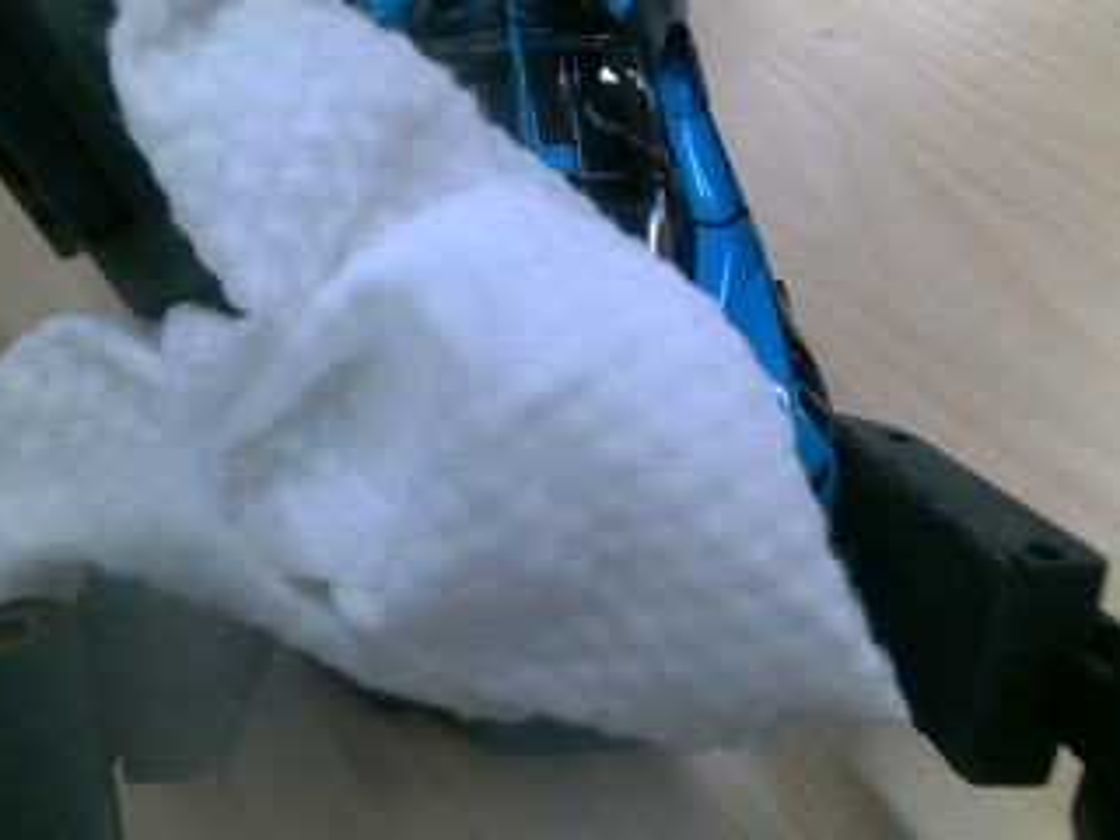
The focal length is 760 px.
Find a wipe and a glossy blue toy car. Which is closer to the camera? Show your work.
Wipe: pixel (449, 463), depth: about 5.0 cm
Glossy blue toy car: pixel (579, 68), depth: about 9.6 cm
Depths: 5.0 < 9.6
Closer: wipe
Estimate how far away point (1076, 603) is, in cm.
6.1
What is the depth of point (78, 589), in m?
0.06
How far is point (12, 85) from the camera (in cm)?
6.4
